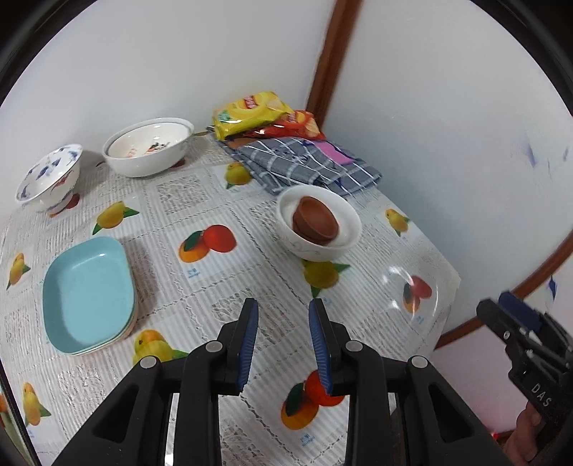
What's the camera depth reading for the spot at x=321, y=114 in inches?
~25.4 inches

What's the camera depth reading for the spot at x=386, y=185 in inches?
~23.2 inches

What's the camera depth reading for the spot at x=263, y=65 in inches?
~17.5 inches

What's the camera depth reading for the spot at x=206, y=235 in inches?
~11.8 inches

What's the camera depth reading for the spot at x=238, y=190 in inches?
~14.7 inches

